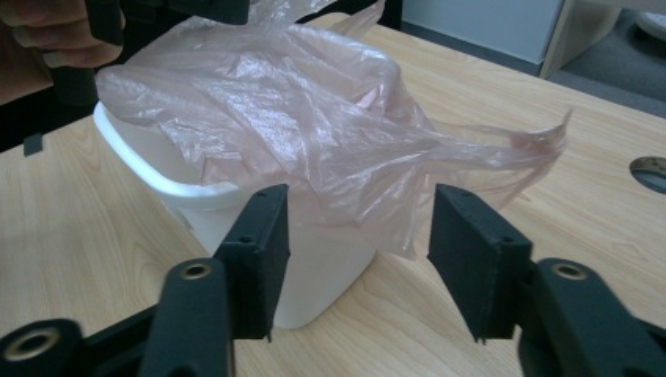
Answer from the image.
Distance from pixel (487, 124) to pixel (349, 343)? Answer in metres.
0.270 metres or so.
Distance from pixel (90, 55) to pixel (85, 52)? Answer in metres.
0.003 metres or so.
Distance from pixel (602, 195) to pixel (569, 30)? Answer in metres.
1.382 metres or so.
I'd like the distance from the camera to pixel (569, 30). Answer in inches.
51.5 inches, roughly.
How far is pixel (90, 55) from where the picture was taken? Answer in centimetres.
It's about 21.1 centimetres away.
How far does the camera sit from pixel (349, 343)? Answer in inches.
Approximately 9.0 inches.
